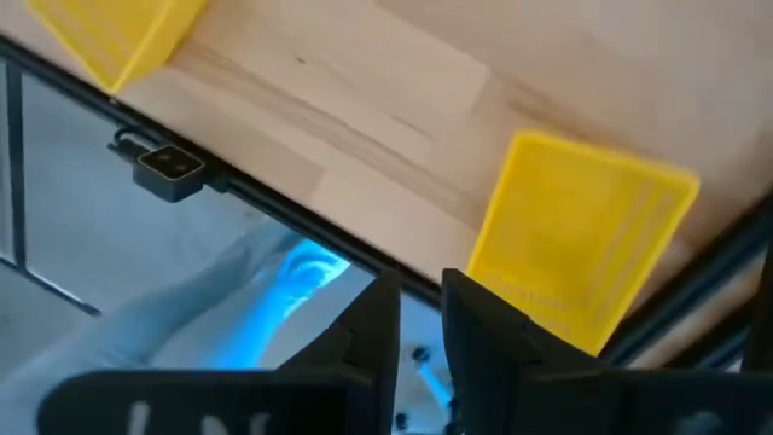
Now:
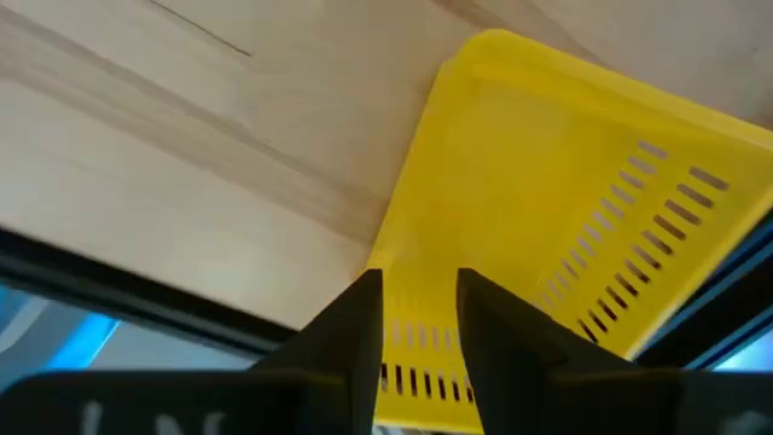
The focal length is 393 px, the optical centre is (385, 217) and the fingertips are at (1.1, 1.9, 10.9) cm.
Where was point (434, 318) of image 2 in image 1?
[521, 278]
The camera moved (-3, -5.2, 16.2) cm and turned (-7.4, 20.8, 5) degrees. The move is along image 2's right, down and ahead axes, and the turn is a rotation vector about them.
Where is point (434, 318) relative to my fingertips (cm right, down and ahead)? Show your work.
Match in image 1: (521, 278)
Lens distortion: small
Without the rotation = (521, 278) rotated by (7.4, -20.8, -5) degrees = (375, 219)
Parallax in y = 219 - 318 = -99 px
Pixels from centre = 219 - 217 = 2 px
Depth = (focal length * move down - pixels from centre * move ahead) / parallax = (393 * (-5.2) - 2 * 16.2) / (-99) = (-2043.6 - 32.4) / (-99) = -2076 / (-99) = 21.0 cm
Right of the camera = (x - centre x) * depth / focal length = (434 - 385) * 21.0 / 393 = 2.6 cm
Down from the camera = (y - centre y) * depth / focal length = (318 - 217) * 21.0 / 393 = 5.4 cm
Offset = (right, down, depth) - fingertips = (2.6, 5.4, 21.0) - (1.1, 1.9, 10.9) = (1.5, 3.5, 10.1) cm
Between the fingers? no
